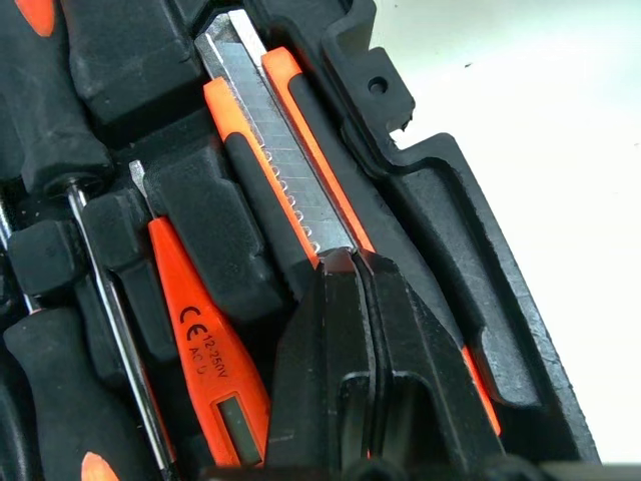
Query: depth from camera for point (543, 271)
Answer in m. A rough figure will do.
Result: Point (543, 271) sits about 0.12 m away.
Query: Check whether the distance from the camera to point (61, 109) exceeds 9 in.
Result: No
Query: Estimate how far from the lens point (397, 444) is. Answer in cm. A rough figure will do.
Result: I'd estimate 6 cm.
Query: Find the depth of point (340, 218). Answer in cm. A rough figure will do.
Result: About 10 cm from the camera.
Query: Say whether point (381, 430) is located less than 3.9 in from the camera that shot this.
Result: Yes
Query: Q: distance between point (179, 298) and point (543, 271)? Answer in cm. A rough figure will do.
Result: Best guess: 10 cm.
